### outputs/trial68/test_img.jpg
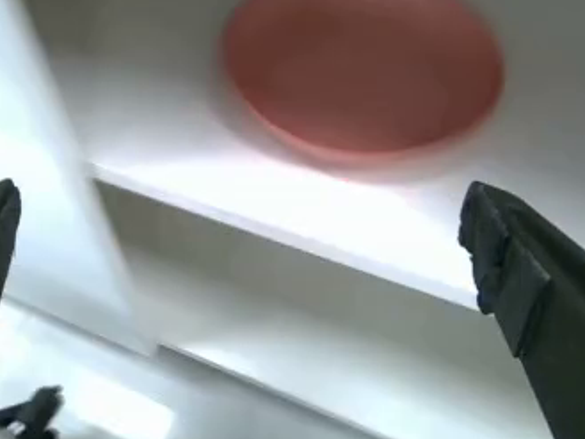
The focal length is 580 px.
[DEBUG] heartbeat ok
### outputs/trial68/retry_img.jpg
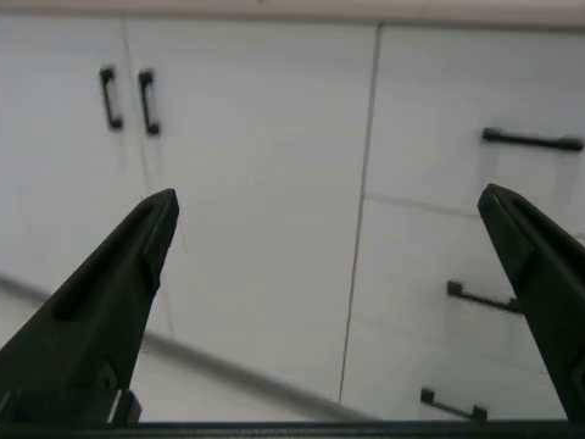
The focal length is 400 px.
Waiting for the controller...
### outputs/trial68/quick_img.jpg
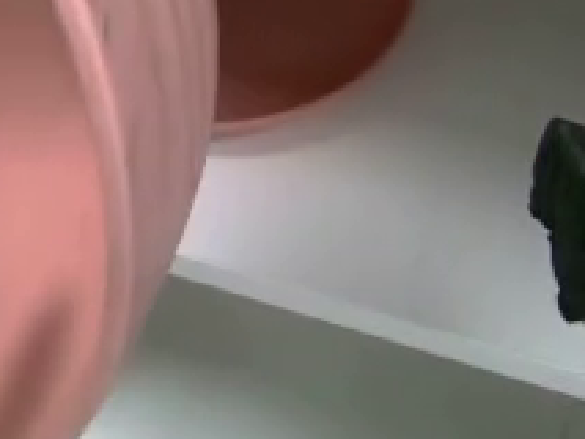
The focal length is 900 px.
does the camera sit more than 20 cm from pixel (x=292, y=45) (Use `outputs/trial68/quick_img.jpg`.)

Yes.

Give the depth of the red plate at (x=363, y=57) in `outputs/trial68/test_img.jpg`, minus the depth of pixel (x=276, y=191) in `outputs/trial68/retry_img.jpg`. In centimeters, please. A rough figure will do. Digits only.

-26

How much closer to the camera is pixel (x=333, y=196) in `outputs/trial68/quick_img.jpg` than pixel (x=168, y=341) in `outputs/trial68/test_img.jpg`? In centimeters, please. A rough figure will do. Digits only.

25

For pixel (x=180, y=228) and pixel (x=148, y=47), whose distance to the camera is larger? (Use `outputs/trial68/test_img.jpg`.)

pixel (x=180, y=228)

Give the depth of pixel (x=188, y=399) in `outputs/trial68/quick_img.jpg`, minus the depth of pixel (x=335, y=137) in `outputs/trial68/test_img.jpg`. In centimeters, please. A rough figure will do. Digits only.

24

